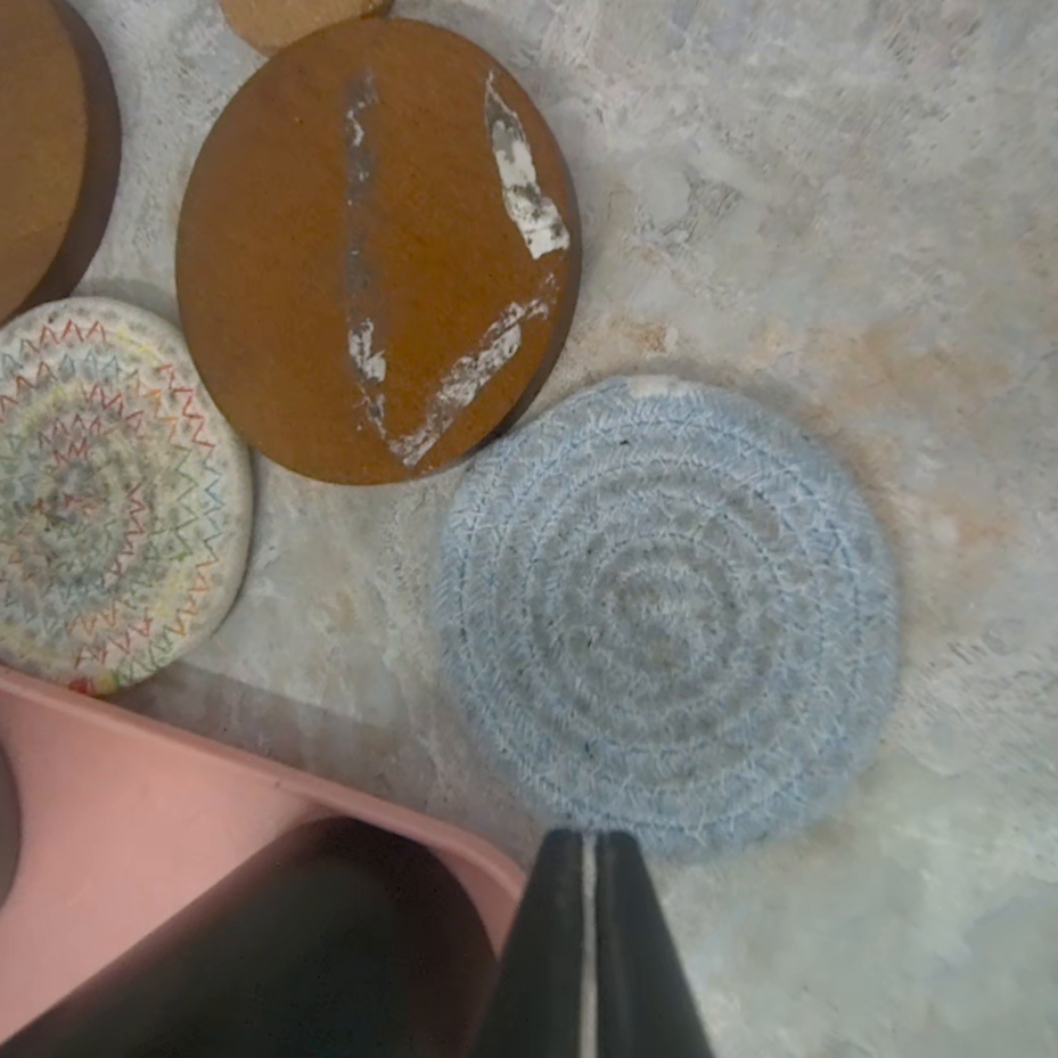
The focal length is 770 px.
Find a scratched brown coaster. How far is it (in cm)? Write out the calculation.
Position in the image: (376, 248)
Opposite edges: (378, 19), (378, 482)
Span in the image = 482 - 19 = 463 px
True span ≈ 10.9 cm
Depth = focal length · true span / span in the image = 770 · 10.9 / 463 = 18.1 cm
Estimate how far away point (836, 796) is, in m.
0.163
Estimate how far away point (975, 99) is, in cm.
16.6
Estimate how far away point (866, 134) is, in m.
0.172
